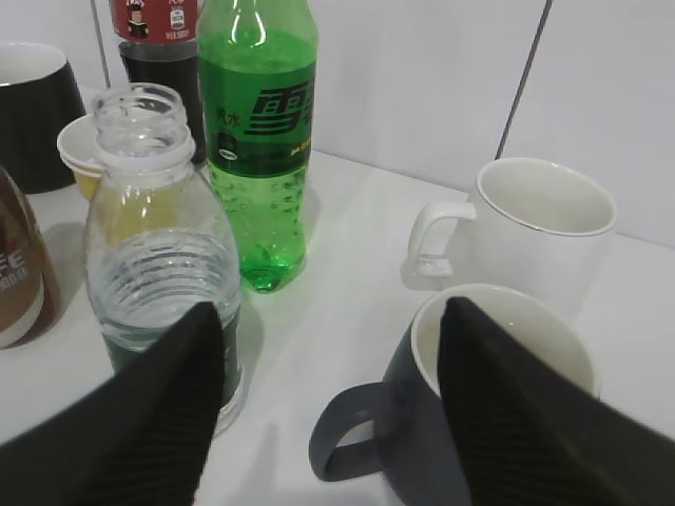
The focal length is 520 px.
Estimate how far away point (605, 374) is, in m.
0.303
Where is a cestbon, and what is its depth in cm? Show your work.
Location: (158, 264)
Opposite edges: (85, 257), (238, 257)
Apparent size = 238 − 85 = 153 px
Real size ≈ 5.6 cm
Depth = focal length × real size / apparent size = 520 × 5.6 / 153 = 19.0 cm
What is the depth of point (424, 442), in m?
0.199
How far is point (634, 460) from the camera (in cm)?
6.2
